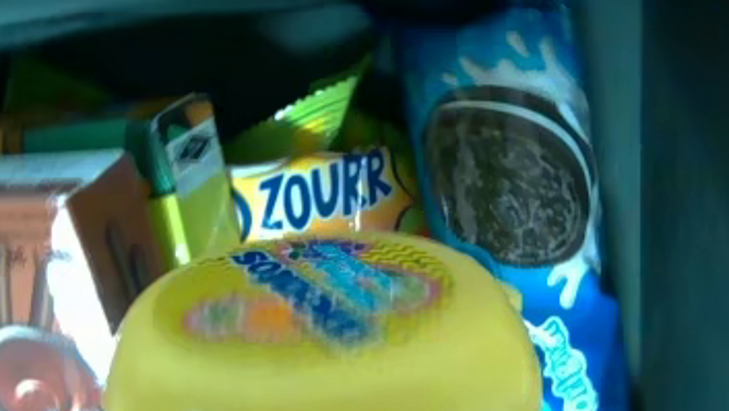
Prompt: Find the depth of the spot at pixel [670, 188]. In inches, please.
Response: 6.6

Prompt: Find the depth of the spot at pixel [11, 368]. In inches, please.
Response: 5.1

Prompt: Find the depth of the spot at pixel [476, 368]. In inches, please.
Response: 3.1

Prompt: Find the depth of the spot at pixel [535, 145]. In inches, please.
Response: 6.1

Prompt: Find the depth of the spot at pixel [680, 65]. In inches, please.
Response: 6.0

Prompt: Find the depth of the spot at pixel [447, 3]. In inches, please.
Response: 6.1

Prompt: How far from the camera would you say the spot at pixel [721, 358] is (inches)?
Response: 5.4

